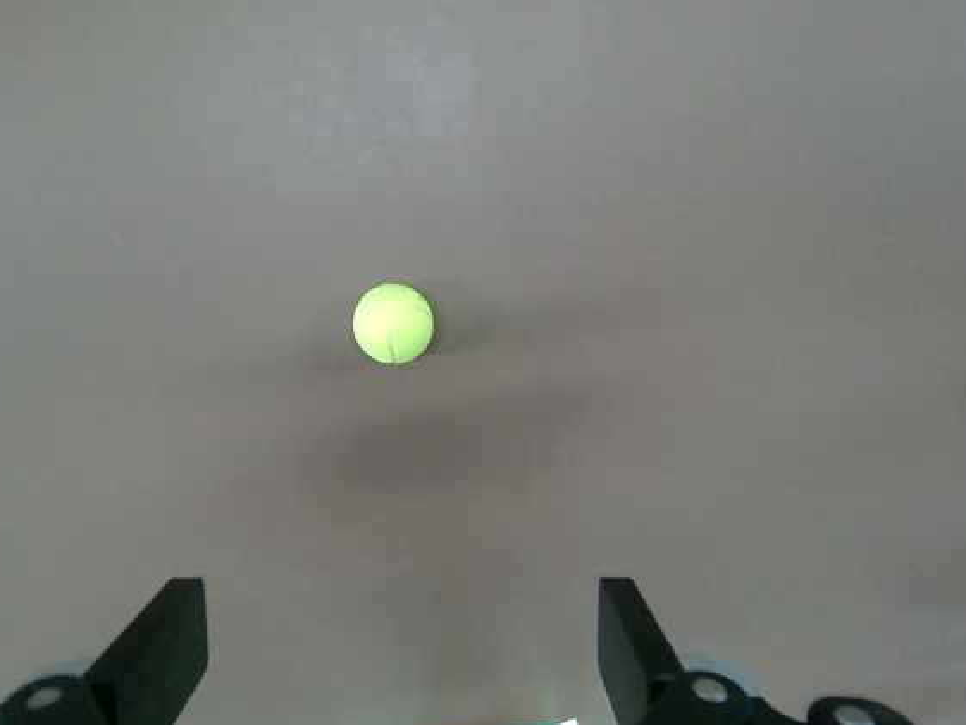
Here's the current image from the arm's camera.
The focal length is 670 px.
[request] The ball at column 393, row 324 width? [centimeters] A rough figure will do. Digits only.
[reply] 7
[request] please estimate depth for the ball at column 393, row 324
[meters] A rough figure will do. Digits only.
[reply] 0.53
